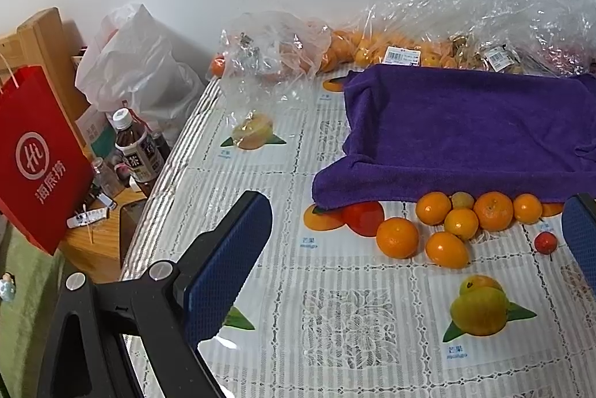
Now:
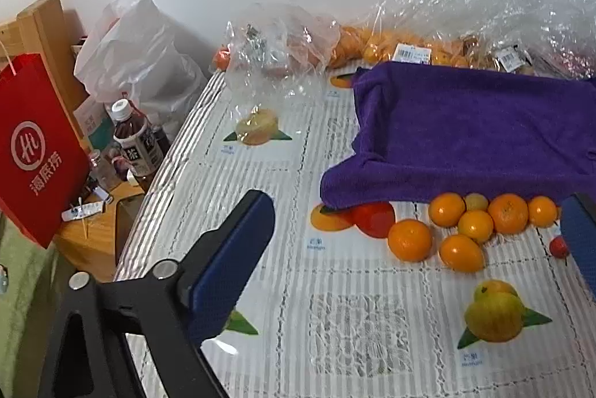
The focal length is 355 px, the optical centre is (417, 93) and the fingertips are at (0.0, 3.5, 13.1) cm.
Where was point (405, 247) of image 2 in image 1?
[392, 244]
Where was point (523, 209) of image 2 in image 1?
[507, 207]
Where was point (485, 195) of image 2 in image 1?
[470, 193]
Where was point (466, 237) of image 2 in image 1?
[451, 234]
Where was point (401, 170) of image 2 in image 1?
[388, 170]
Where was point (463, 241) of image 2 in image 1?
[448, 238]
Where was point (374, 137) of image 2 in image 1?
[364, 139]
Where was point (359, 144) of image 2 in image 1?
[348, 146]
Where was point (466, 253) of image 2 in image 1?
[451, 250]
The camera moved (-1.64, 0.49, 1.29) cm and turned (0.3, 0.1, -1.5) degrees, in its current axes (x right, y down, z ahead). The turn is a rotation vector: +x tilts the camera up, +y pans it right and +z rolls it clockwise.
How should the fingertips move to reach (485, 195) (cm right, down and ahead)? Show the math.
Match in image 1: (470, 193)
Lens distortion: too large to triangulate
Depth by eye ≈ 34.9 cm
Right of the camera ≈ 6.9 cm
Down from the camera ≈ 10.5 cm
From the fingertips = (right, down, depth) - fingertips = (6.9, 10.5, 34.9) - (0.0, 3.5, 13.1) = (6.9, 7.0, 21.8) cm
Between the fingers? no
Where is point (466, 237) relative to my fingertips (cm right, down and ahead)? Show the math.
Match in image 1: (451, 234)
Lens distortion: too large to triangulate
Depth by eye ≈ 29.5 cm
Right of the camera ≈ 4.4 cm
Down from the camera ≈ 12.8 cm
From the fingertips = (right, down, depth) - fingertips = (4.4, 12.8, 29.5) - (0.0, 3.5, 13.1) = (4.4, 9.3, 16.4) cm
Between the fingers? no
